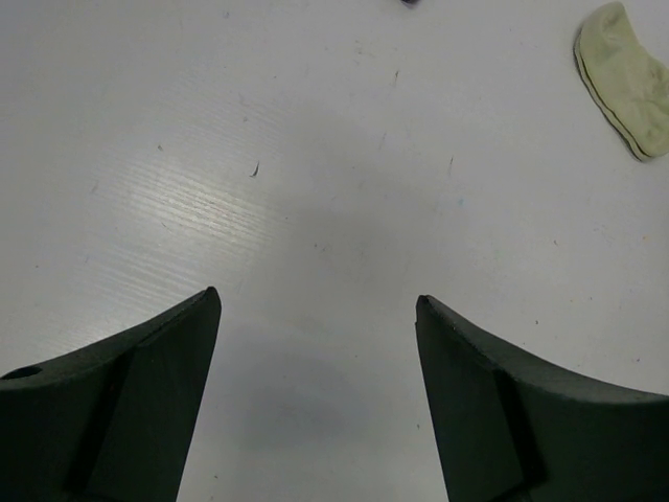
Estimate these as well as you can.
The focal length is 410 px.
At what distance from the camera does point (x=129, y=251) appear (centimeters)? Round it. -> 28
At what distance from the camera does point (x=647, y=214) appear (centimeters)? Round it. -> 40
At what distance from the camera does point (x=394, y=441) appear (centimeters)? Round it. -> 33
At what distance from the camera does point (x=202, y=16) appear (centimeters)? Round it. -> 30
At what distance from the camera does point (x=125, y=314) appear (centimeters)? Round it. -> 28
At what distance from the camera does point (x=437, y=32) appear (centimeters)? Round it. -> 35
